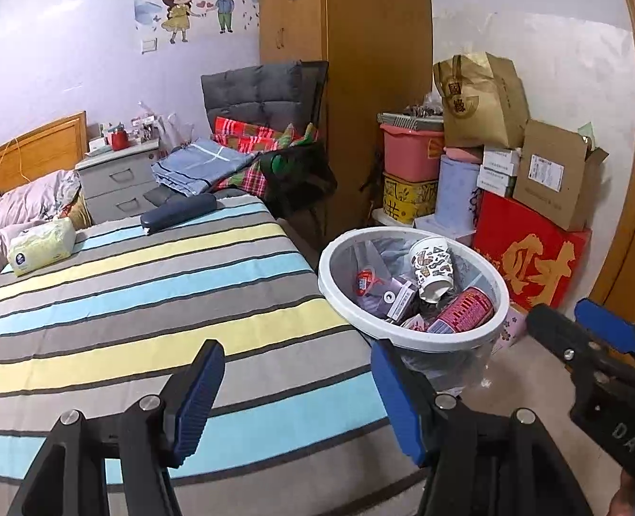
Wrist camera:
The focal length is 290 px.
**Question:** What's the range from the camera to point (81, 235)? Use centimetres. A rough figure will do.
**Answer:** Maybe 42 cm.

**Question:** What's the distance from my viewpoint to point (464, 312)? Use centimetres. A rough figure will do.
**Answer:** 28 cm, roughly.

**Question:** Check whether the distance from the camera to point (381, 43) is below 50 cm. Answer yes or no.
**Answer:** no

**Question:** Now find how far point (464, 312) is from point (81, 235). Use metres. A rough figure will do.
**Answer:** About 0.63 m, straight-line.

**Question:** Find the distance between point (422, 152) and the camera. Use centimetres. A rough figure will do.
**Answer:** 95 cm.

